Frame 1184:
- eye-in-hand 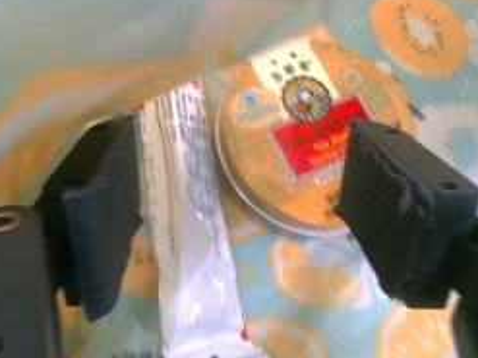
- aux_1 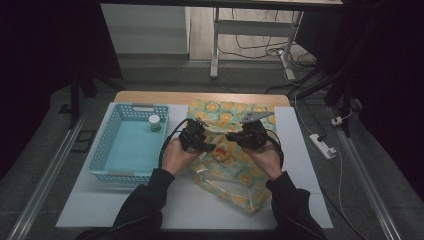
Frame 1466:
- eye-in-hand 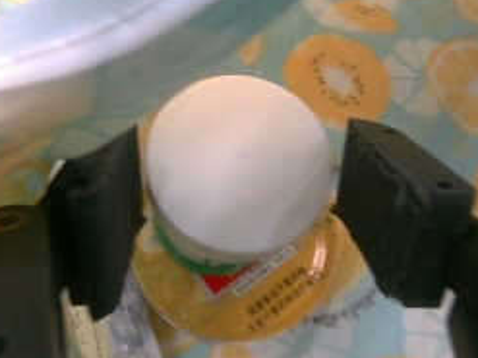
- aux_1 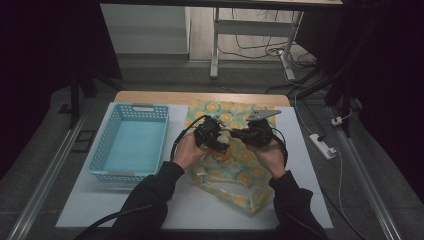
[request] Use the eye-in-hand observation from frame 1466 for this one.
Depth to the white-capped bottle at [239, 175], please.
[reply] 8.0 centimeters
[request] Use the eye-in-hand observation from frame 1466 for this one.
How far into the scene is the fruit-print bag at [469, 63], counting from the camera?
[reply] 20.4 centimeters
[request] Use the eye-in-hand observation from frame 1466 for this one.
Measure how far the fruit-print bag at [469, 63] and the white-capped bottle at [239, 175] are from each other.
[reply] 17.3 centimeters
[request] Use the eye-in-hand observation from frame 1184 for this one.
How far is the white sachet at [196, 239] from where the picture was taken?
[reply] 13.1 centimeters
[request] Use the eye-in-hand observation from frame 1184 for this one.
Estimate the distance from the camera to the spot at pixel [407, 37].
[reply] 19.9 centimeters
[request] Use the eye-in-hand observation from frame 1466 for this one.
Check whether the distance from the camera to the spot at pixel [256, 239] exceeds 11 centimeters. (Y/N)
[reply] N
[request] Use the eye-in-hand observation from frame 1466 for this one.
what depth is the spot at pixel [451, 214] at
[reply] 7.3 centimeters
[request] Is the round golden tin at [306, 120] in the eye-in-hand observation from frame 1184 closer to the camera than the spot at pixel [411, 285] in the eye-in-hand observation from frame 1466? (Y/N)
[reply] N
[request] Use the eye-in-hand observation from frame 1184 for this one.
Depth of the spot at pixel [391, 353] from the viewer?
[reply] 15.2 centimeters
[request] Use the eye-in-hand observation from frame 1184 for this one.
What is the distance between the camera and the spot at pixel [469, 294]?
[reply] 7.7 centimeters
